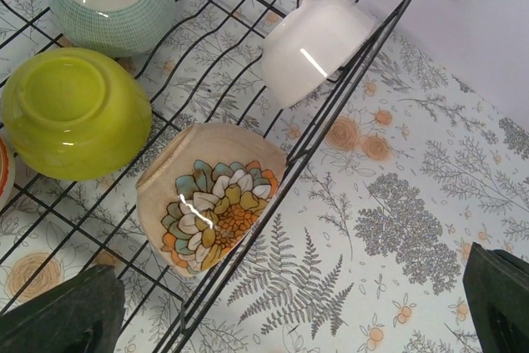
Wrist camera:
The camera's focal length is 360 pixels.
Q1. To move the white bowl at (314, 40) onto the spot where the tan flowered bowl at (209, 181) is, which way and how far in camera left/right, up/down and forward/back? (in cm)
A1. 6.7 cm left / 10.3 cm down / 6.2 cm back

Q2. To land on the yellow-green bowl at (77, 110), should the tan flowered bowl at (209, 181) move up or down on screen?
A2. Up

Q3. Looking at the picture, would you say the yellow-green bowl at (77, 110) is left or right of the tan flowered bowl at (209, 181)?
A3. Left

